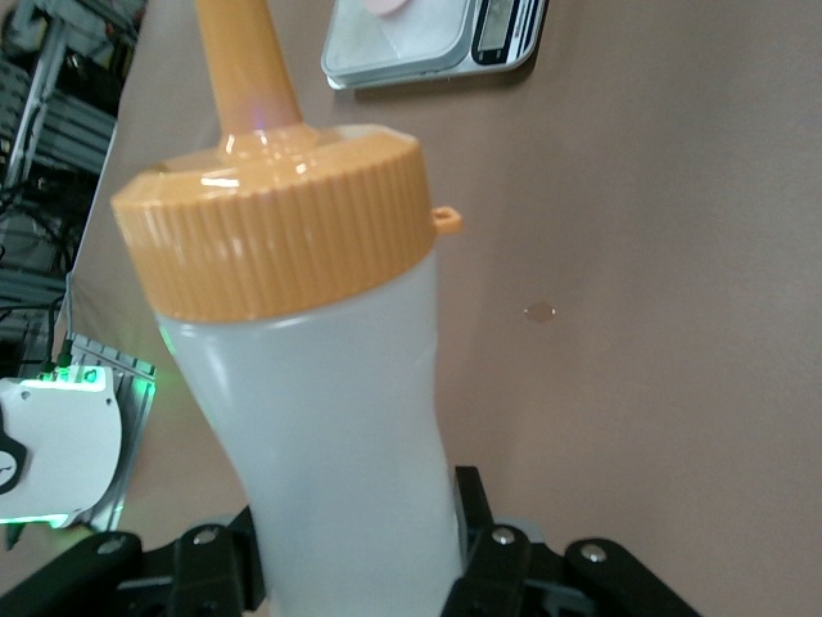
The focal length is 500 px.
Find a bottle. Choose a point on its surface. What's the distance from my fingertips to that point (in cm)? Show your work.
Where the fingertips would meet: pixel (381, 491), depth: about 16.4 cm
Bottle: pixel (280, 243), depth: about 7.0 cm
Ahead = object depth - fingertip depth = 7.0 - 16.4 = -9.4 cm
Right of the fingertips: about -0.8 cm
Down from the fingertips: about -6.9 cm
Straight-line distance = sqrt(ahead^2 + right^2 + down^2) = sqrt((-9.4)^2 + (-0.8)^2 + (-6.9)^2) = 11.7 cm
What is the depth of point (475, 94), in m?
0.408
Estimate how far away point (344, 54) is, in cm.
44.5
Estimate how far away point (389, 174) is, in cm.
7.7
